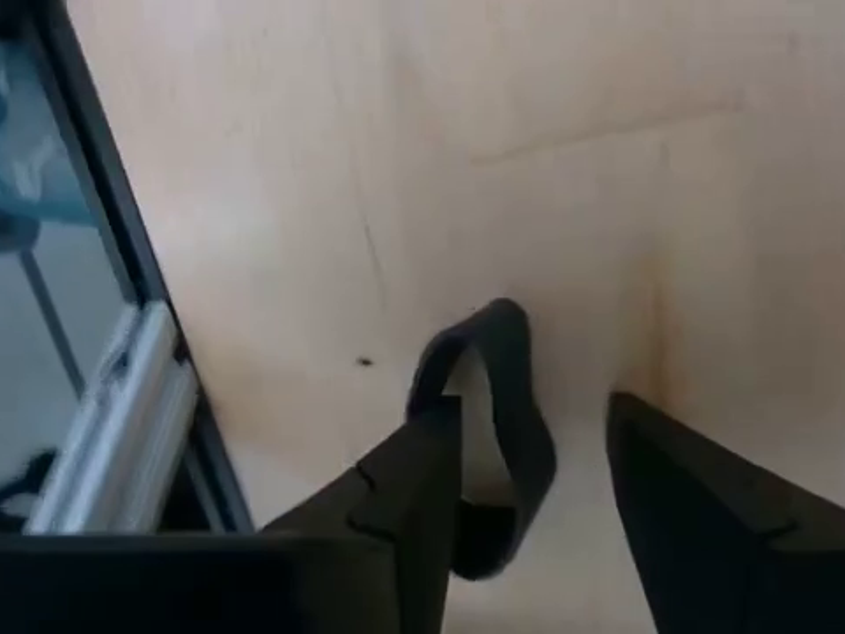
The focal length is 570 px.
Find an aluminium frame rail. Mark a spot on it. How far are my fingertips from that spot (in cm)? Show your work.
Where the fingertips would meet: at (533, 416), depth ≈ 10.9 cm
Aluminium frame rail: at (122, 423), depth ≈ 14.5 cm
Forward = object depth - fingertip depth = 14.5 - 10.9 = 3.6 cm
Right of the fingertips ≈ -10.2 cm
Down from the fingertips ≈ 0.8 cm
Straight-line distance = √(forward² + right² + down²) = √(3.6² + (-10.2)² + 0.8²) = 10.8 cm
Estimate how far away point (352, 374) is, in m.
0.136
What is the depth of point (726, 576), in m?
0.064
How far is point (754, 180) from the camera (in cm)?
8.7
